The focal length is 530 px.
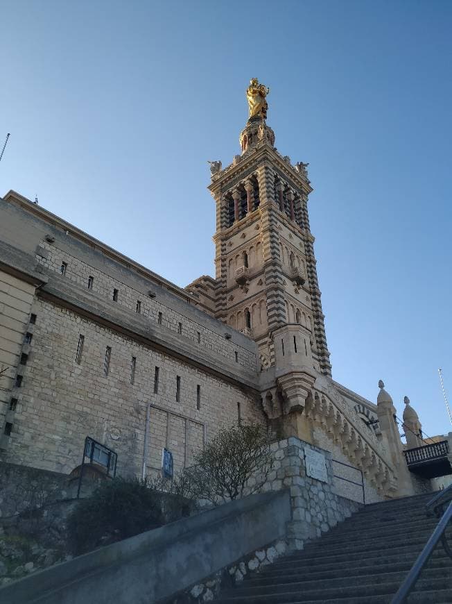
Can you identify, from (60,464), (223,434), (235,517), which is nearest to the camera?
(235,517)

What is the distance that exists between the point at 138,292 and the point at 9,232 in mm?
5560

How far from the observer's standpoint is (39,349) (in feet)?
50.3

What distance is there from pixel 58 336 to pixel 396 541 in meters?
11.5

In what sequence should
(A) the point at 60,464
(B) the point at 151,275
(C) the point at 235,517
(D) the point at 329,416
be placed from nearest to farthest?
(C) the point at 235,517 → (A) the point at 60,464 → (D) the point at 329,416 → (B) the point at 151,275

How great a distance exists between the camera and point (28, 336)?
1521 centimetres

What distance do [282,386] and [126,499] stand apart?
12.6 metres

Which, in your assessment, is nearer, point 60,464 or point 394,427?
point 60,464

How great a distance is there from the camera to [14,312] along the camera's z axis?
582 inches

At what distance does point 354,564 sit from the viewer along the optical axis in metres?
7.49

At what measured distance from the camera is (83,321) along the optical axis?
56.5ft

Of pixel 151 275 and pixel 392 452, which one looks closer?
pixel 392 452

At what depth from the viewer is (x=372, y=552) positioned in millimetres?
7879

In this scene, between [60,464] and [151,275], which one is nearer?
[60,464]

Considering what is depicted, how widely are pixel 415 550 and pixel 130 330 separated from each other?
12814mm

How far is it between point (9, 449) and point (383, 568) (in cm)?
981

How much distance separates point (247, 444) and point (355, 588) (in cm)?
622

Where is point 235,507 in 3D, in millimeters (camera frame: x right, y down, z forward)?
(155, 3415, 8758)

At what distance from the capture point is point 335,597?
639 cm

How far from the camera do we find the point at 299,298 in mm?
32719

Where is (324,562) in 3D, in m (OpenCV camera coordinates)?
(1.51, 4.02, 8.13)

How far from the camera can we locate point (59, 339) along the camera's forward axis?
1614 cm

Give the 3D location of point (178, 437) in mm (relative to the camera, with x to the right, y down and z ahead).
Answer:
(-1645, 4696, 18266)
